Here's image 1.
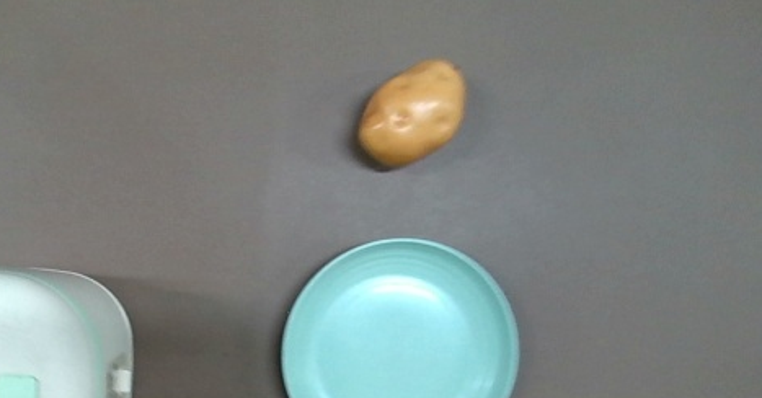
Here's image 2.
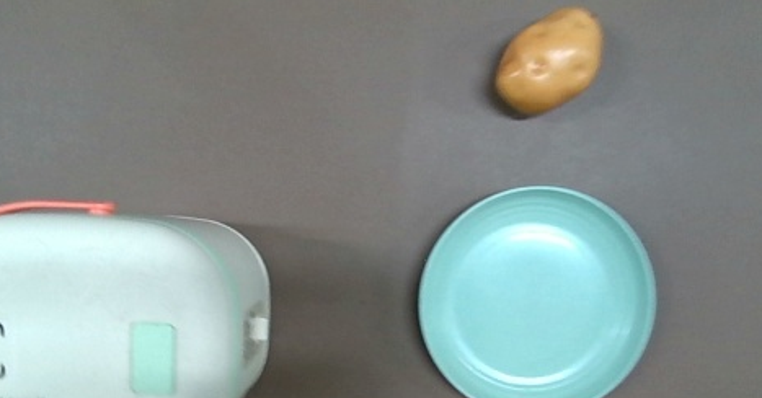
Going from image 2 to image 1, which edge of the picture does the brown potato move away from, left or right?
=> Right
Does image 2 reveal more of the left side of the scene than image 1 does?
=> Yes
